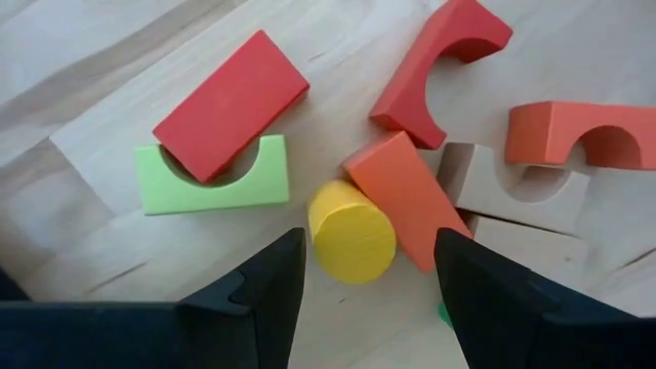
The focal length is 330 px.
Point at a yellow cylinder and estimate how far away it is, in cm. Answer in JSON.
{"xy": [354, 237], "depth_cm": 11.4}
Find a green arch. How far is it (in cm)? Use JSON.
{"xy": [171, 195], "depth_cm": 13.5}
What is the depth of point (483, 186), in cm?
14.9
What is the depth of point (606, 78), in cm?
17.8
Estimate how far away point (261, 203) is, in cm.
14.0
